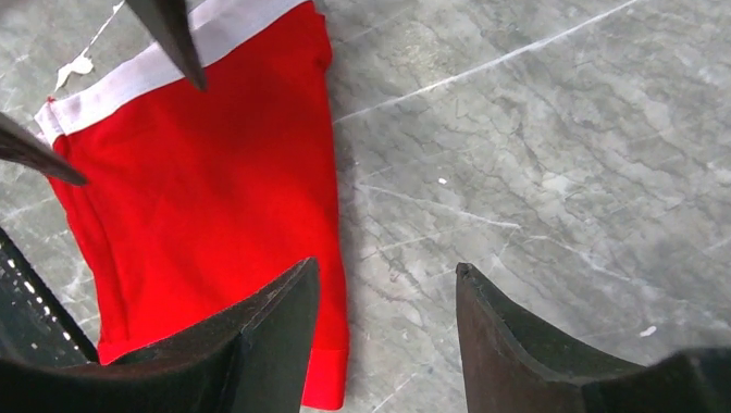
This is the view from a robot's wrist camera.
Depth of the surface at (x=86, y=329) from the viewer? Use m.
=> The depth is 0.330 m.
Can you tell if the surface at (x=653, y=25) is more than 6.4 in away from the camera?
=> Yes.
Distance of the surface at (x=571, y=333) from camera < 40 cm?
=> Yes.
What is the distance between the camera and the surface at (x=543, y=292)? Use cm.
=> I'd say 23.9 cm.
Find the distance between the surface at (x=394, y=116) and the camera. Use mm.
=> Looks like 255 mm.
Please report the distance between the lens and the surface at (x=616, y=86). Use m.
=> Approximately 0.221 m.
